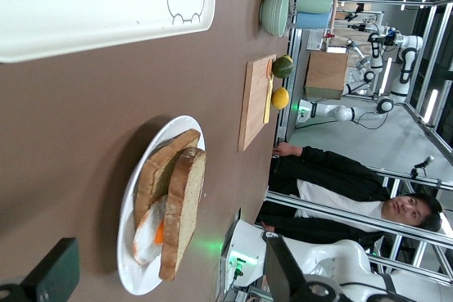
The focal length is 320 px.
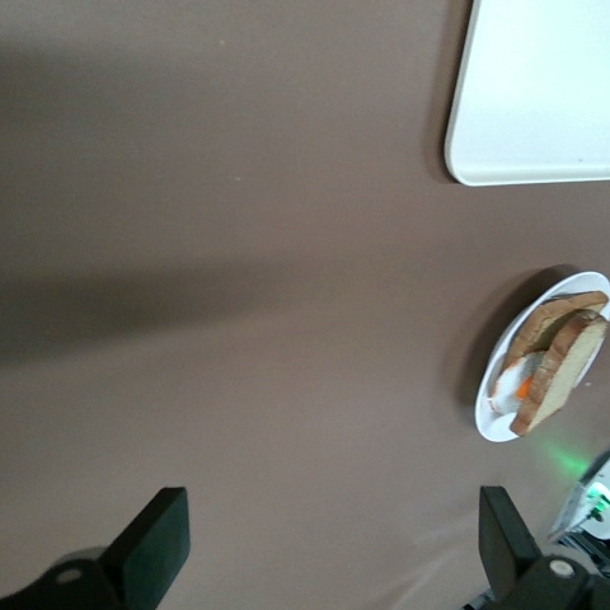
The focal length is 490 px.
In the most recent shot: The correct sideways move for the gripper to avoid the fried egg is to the left.
